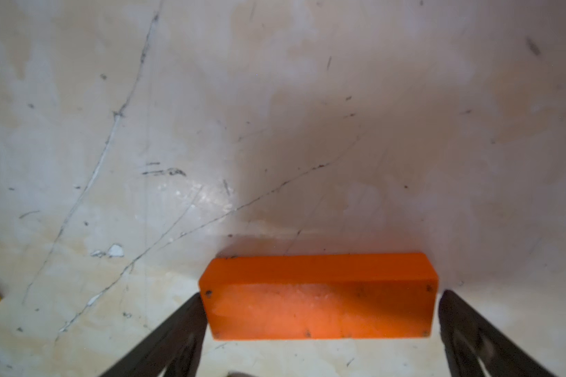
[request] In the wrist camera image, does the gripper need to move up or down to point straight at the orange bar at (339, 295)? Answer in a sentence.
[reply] In the camera picture, the jaws need to travel toward the orange bar at (339, 295) by going up.
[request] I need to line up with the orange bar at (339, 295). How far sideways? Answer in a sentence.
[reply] The lateral offset of the orange bar at (339, 295) from the gripper fingertips is 0.8 centimetres right.
